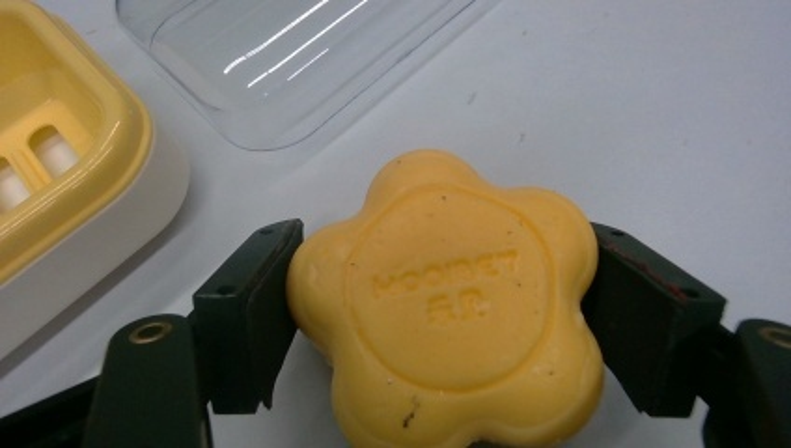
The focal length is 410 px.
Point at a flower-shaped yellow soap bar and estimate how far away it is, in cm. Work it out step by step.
Pixel: (437, 284)
Endpoints: (290, 302), (580, 295)
Size in pixels = √((580 − 290)² + (302 − 295)²) = 290 px
True size ≈ 5.0 cm
Depth = focal length × true size / size in pixels = 410 × 5.0 / 290 = 7.1 cm
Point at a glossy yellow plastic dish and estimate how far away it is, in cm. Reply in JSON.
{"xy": [75, 122], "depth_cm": 13.6}
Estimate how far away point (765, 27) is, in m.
0.14
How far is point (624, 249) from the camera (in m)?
0.08
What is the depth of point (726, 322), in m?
0.10
